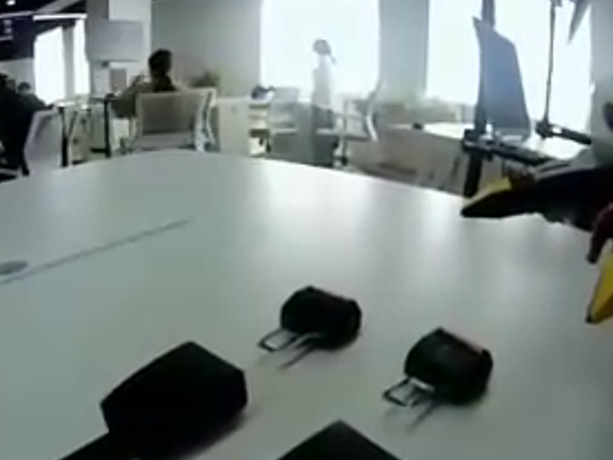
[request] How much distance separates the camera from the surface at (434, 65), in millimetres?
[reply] Its depth is about 3951 millimetres.
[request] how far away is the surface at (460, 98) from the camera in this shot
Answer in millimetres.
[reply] Depth: 3876 millimetres.
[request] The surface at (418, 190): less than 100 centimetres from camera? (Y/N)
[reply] Y
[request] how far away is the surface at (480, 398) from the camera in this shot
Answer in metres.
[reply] It's roughly 0.280 metres from the lens.
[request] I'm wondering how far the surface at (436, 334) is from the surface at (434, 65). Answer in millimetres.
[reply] Close to 4099 millimetres.
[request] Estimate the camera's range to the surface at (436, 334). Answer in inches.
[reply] It's about 12.2 inches away.
